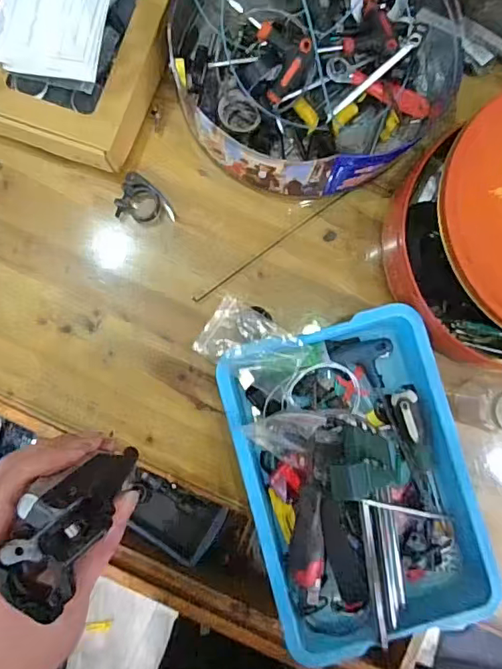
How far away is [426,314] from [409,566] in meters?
0.27

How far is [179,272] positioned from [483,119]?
0.34 meters

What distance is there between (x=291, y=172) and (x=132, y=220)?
0.19 m

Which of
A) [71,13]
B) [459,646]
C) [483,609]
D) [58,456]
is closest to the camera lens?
[58,456]

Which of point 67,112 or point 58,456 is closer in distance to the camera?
point 58,456

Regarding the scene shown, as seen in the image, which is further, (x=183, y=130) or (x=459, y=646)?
(x=459, y=646)

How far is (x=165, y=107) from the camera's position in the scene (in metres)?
0.56

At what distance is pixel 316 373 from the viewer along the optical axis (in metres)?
0.55

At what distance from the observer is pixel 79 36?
0.47m

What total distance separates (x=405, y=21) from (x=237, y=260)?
34.0 centimetres

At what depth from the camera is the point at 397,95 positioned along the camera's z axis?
1.799 ft

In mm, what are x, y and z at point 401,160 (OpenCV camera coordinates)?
(174, -204, 575)

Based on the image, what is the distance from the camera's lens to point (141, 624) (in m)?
1.31

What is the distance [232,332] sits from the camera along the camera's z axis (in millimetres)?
518

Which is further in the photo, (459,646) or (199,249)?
(459,646)

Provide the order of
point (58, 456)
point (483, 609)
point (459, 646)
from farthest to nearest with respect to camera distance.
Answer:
point (459, 646) → point (483, 609) → point (58, 456)

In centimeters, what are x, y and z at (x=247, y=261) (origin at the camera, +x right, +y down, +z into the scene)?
(-0.5, -8.5, 56.8)

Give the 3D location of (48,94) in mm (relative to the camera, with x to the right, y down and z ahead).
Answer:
(-218, -258, 510)

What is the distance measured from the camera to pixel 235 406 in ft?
1.68

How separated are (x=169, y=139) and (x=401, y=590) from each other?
54.5 cm

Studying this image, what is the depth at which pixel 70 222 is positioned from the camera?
55.5 centimetres

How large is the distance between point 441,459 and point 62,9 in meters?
0.60

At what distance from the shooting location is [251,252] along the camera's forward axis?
56.9 cm
